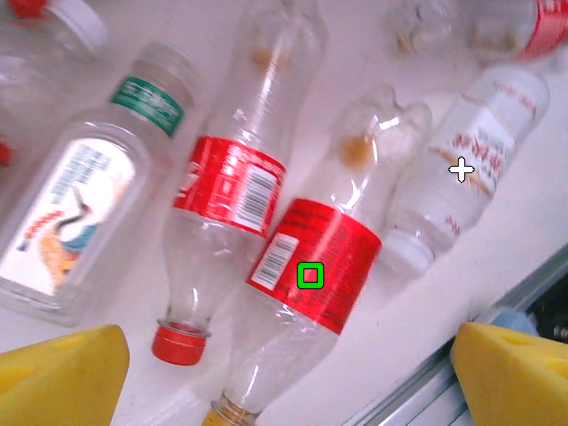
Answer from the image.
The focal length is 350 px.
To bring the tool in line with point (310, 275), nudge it right.
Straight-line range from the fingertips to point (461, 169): 21.8 cm.
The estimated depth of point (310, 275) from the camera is 19.8 cm.
